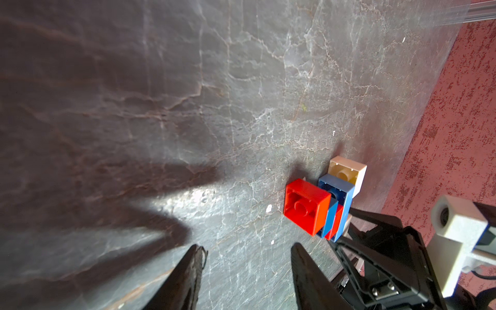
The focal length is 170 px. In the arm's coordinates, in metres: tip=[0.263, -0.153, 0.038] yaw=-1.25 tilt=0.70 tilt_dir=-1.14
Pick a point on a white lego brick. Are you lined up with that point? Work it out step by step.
White lego brick: pixel (347, 169)
Where the gripper would land if lowered straight down: (219, 222)
Error right in the picture ~ 0.149 m
Error up in the picture ~ -0.005 m (measured parallel to the ground, though from here the point appears above the landing spot)
Picture right, in the arm's axes = (cos(yaw), sin(yaw)) = (cos(-1.25), sin(-1.25)) = (0.315, -0.949)
Picture up, in the arm's axes = (-sin(yaw), cos(yaw)) = (0.949, 0.315)
Move = error right * picture right + error up * picture up = 0.149 * (0.315, -0.949) + (-0.005) * (0.949, 0.315) = (0.042, -0.143) m
New position = tip + move = (0.263, -0.153) + (0.042, -0.143) = (0.305, -0.296) m
Length of the move = sqrt(0.042**2 + (-0.143)**2) = 0.149 m
Lined up (within 0.02 m)? 0.149 >= 0.02, so no
